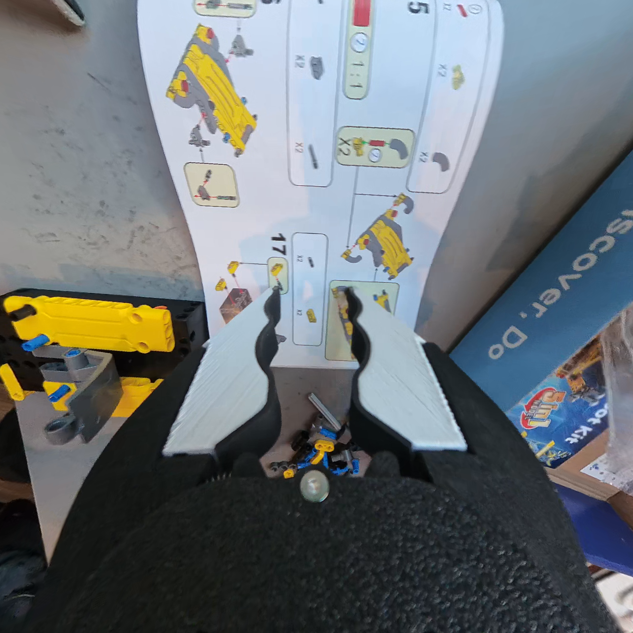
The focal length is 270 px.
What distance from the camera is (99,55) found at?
0.359ft

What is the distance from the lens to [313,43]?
0.102 m

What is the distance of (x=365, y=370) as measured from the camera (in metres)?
0.084

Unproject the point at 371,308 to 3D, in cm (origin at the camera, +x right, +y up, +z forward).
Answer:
(2.4, 0.3, 11.5)

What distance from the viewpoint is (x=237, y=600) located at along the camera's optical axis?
0.039 metres

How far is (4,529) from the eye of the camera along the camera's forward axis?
0.719m

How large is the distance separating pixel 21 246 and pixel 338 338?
0.183 meters

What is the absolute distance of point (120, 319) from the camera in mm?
128

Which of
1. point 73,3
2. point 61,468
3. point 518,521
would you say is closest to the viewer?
point 518,521

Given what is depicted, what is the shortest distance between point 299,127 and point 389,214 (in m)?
0.055

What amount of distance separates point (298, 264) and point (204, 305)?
0.205ft

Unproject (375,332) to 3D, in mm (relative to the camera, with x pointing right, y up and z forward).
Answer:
(22, -6, 100)

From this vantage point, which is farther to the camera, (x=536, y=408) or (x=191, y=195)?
(x=536, y=408)

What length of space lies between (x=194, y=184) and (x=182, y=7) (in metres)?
0.059

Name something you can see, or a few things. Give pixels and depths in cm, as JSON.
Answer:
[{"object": "booklet", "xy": [318, 137], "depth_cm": 11.2}]

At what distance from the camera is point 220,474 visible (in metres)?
0.064

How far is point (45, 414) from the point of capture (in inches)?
7.89

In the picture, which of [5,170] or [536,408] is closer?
[5,170]
